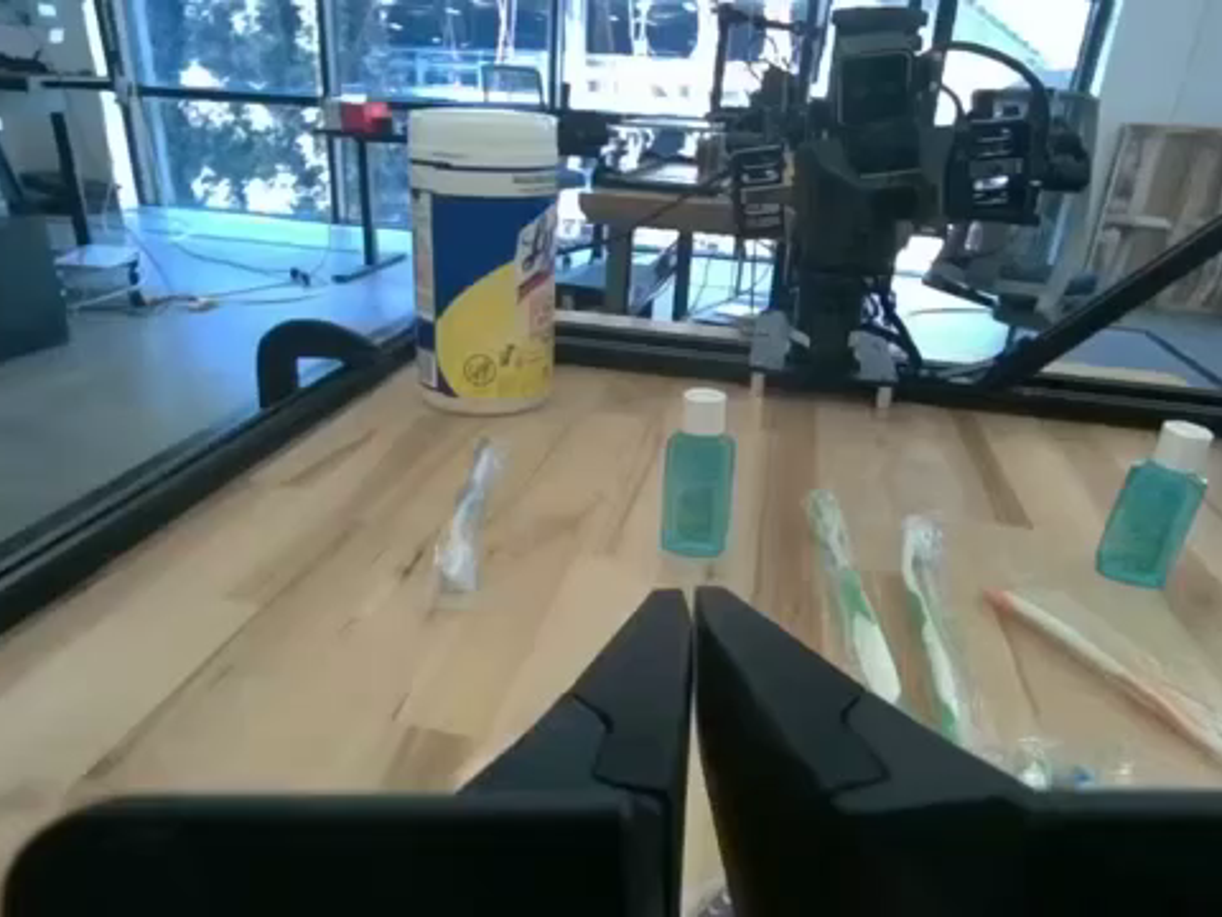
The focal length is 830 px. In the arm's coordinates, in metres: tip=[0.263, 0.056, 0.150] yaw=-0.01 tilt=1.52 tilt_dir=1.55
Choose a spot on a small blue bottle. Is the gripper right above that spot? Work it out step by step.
Small blue bottle: pixel (1157, 508)
Where the gripper would land: below the picture
Offset right in the picture ~ 0.278 m
Offset up in the picture ~ 0.294 m
Picture right, in the arm's axes = (cos(yaw), sin(yaw)) = (cos(-0.01), sin(-0.01)) = (1.000, -0.010)
Picture up, in the arm's axes = (-sin(yaw), cos(yaw)) = (0.010, 1.000)
Move = offset right * picture right + offset up * picture up = 0.278 * (1.000, -0.010) + 0.294 * (0.010, 1.000) = (0.281, 0.291) m
Target = tip + move = (0.263, 0.056) + (0.281, 0.291) = (0.544, 0.347) m
Length of the move = sqrt(0.281**2 + 0.291**2) = 0.405 m
Lined up (within 0.02 m)? 0.405 >= 0.02, so no
